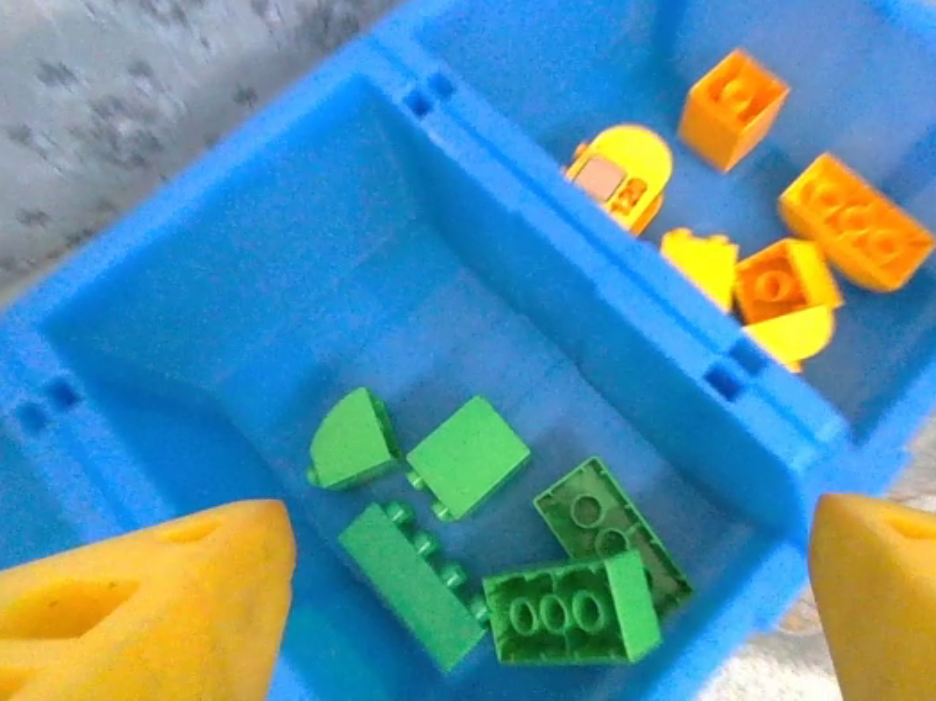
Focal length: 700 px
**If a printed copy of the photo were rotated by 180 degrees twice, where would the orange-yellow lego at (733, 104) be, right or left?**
right

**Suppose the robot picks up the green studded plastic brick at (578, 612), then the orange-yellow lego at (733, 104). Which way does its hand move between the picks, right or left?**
right

